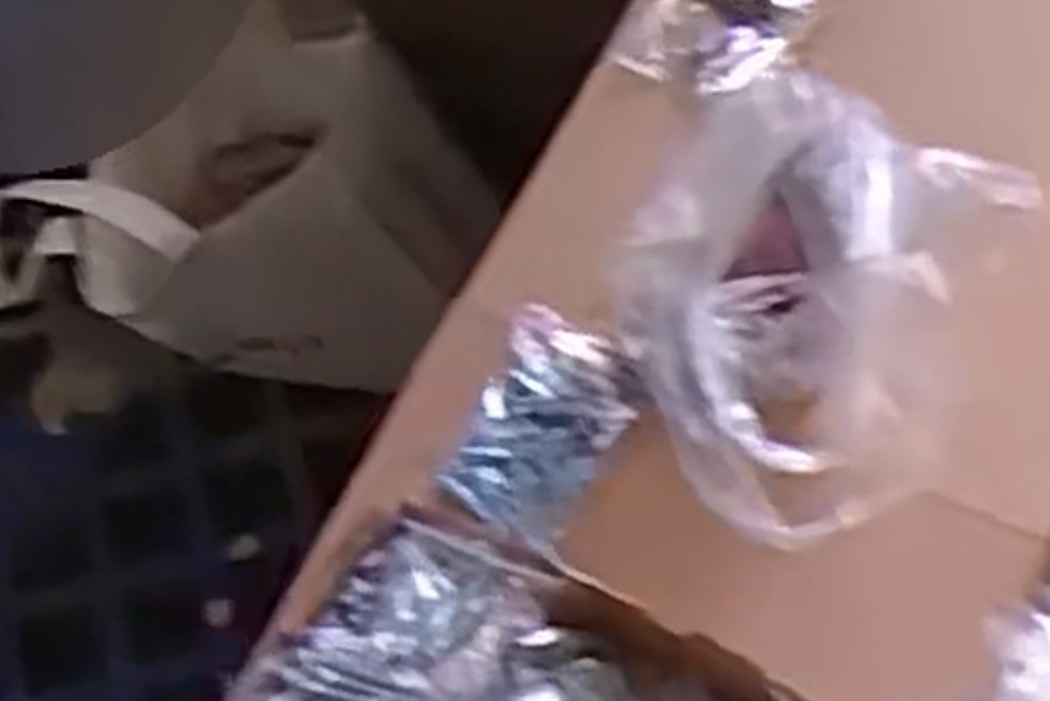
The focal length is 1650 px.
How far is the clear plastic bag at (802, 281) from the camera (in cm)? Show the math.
Opposite edges: (888, 123), (706, 508)
Physical size ≈ 15.9 cm
Size in the image = √((888 - 706)² + (508 - 123)²) = 426 px
Distance = focal length × physical size / size in the image = 1650 × 15.9 / 426 = 61.6 cm
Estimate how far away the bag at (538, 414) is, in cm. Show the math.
Opposite edges: (598, 332), (497, 536)
Physical size ≈ 9.1 cm
Size in the image = √((598 - 497)² + (536 - 332)²) = 228 px
Distance = focal length × physical size / size in the image = 1650 × 9.1 / 228 = 65.9 cm
